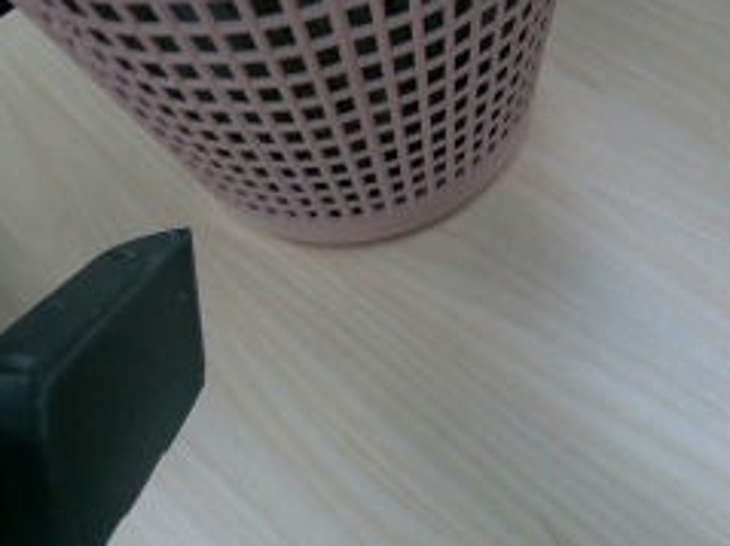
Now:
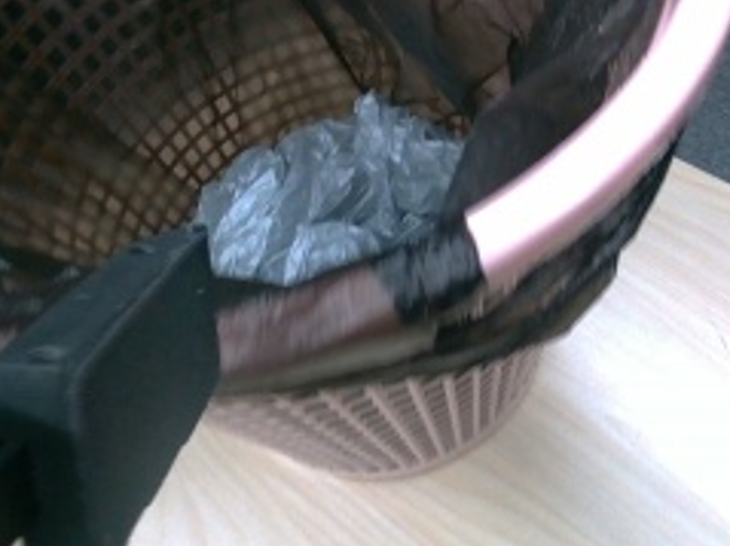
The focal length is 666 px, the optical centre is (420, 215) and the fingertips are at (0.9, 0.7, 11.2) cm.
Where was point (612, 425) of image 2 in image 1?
[598, 198]
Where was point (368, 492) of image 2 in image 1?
[327, 260]
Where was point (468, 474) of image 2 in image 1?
[442, 245]
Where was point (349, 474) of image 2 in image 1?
[309, 238]
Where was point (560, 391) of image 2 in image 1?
[542, 167]
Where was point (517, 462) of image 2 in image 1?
[496, 234]
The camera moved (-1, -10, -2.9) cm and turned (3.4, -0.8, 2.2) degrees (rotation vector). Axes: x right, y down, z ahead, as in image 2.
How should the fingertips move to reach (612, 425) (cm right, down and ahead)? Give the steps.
In image 1: (598, 198)
Lens distortion: small
Corrected for the turn = (598, 198) rotated by (-3.4, 0.8, -2.2) degrees = (608, 231)
Parallax in y = 231 - 425 = -194 px
Pixels from centre = 231 - 215 = 16 px
Depth = (focal length * move down - pixels from centre * move ahead) / parallax = (666 * (-10) - 16 * (-2.9)) / (-194) = (-6660 - (-46.4)) / (-194) = -6613.6 / (-194) = 34.1 cm
Right of the camera = (x - centre x) * depth / focal length = (612 - 420) * 34.1 / 666 = 9.8 cm
Down from the camera = (y - centre y) * depth / focal length = (425 - 215) * 34.1 / 666 = 10.8 cm
Offset = (right, down, depth) - fingertips = (9.8, 10.8, 34.1) - (0.9, 0.7, 11.2) = (8.9, 10.1, 22.9) cm
Is that point where the fingertips would close? no
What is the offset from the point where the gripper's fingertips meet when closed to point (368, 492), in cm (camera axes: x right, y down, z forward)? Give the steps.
In image 1: (327, 260)
Lens distortion: small
Corrected for the turn = (327, 260) rotated by (-3.4, 0.8, -2.2) degrees = (339, 303)
Parallax in y = 303 - 492 = -189 px
Pixels from centre = 303 - 215 = 88 px
Depth = (focal length * move down - pixels from centre * move ahead) / parallax = (666 * (-10) - 88 * (-2.9)) / (-189) = (-6660 - (-255.2)) / (-189) = -6404.8 / (-189) = 33.9 cm
Right of the camera = (x - centre x) * depth / focal length = (368 - 420) * 33.9 / 666 = -2.6 cm
Down from the camera = (y - centre y) * depth / focal length = (492 - 215) * 33.9 / 666 = 14.1 cm
Offset = (right, down, depth) - fingertips = (-2.6, 14.1, 33.9) - (0.9, 0.7, 11.2) = (-3.5, 13.4, 22.7) cm
Is that point where the fingertips would close? no
